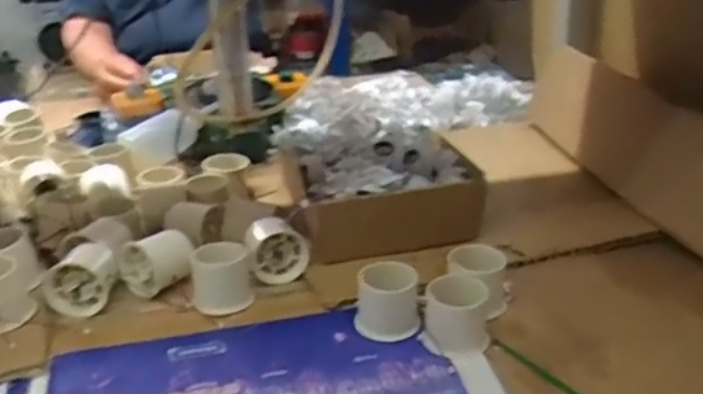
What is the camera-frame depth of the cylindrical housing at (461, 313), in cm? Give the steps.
Opposite edges: (456, 273), (456, 353)
Actual size across the view ≈ 6.7 cm
Size in the image = 353 - 273 = 80 px
Focal length ≈ 720 px
Distance = focal length × actual size / size in the image = 720 × 6.7 / 80 = 60.3 cm
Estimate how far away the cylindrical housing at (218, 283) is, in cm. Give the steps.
Opposite edges: (222, 241), (222, 315)
Actual size across the view ≈ 7.0 cm
Size in the image = 315 - 241 = 74 px
Distance = focal length × actual size / size in the image = 720 × 7.0 / 74 = 68.1 cm
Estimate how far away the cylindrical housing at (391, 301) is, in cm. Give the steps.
Opposite edges: (387, 261), (387, 342)
Actual size across the view ≈ 7.3 cm
Size in the image = 342 - 261 = 81 px
Distance = focal length × actual size / size in the image = 720 × 7.3 / 81 = 64.9 cm
